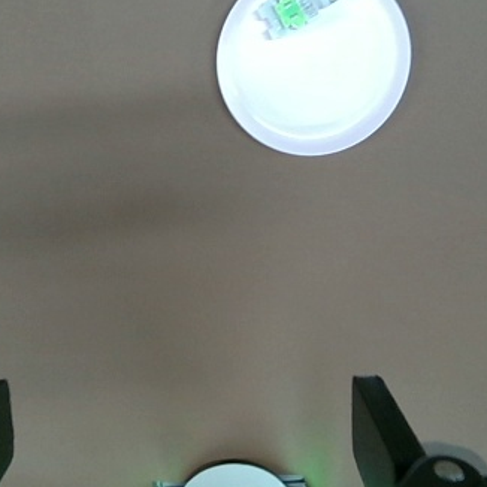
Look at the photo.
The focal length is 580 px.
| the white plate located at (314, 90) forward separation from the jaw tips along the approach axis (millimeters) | 422 |
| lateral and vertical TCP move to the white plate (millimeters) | 108 to the right / 99 up |
